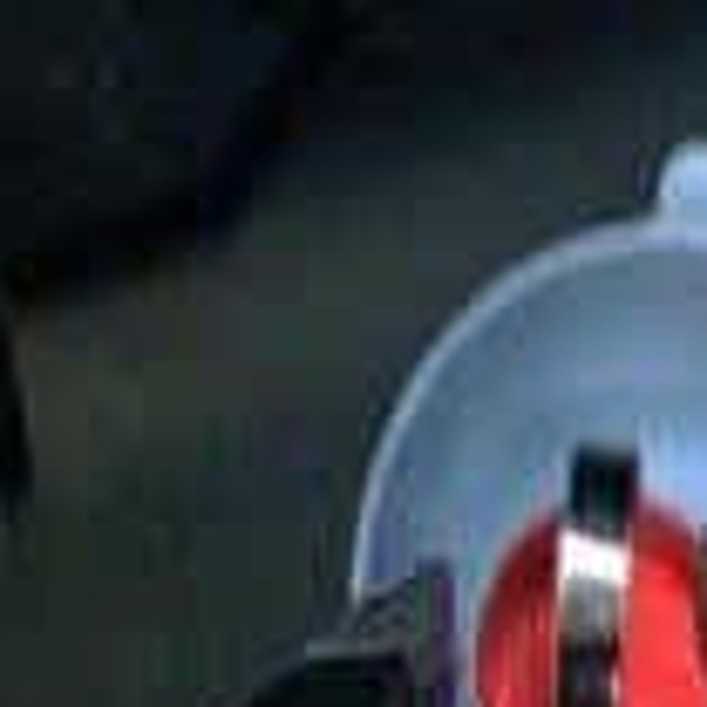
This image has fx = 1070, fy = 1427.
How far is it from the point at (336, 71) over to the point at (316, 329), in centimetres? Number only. 7.2
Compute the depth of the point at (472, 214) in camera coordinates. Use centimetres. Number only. 31.0
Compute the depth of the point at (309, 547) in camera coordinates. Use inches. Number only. 11.0
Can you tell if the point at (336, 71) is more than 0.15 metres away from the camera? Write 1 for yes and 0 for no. 1
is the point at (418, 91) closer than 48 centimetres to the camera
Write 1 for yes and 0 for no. 1
